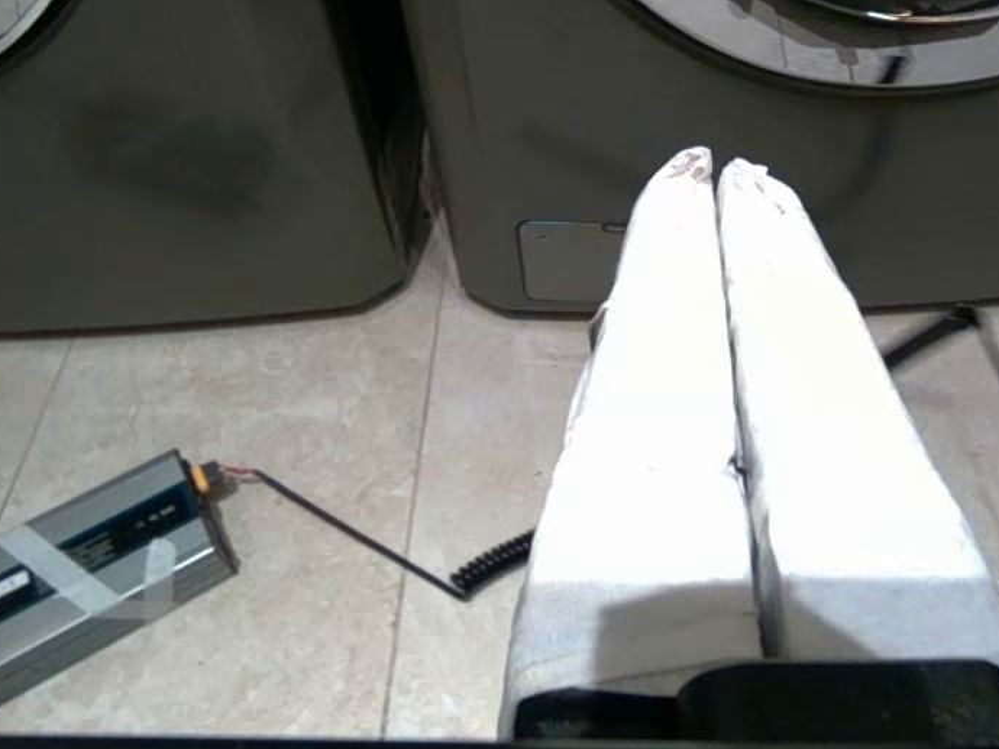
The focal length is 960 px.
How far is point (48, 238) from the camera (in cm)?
74.7
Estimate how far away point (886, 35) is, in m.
0.61
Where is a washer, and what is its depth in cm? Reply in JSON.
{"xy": [64, 120], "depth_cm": 65.5}
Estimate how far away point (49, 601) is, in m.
0.67
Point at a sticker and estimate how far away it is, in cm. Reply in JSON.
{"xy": [12, 584], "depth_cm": 67.5}
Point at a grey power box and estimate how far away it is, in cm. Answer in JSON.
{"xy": [89, 570], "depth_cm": 68.5}
